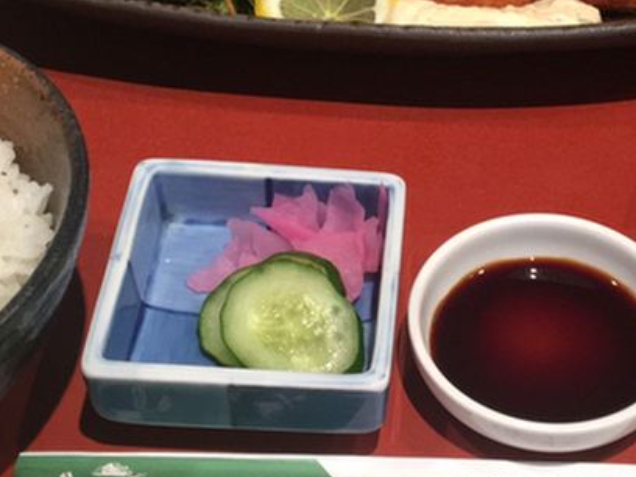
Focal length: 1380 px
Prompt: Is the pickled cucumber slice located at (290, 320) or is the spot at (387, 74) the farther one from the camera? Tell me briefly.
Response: The spot at (387, 74), I'd say.

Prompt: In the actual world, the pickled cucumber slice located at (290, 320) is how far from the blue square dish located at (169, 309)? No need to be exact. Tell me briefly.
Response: It's about 4 cm.

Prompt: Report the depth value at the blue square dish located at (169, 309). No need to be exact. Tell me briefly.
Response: It's about 36 cm away.

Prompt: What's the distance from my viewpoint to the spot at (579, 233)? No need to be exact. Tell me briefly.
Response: Somewhere near 37 cm.

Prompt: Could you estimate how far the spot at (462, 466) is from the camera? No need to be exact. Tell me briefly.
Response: The depth is 34 cm.

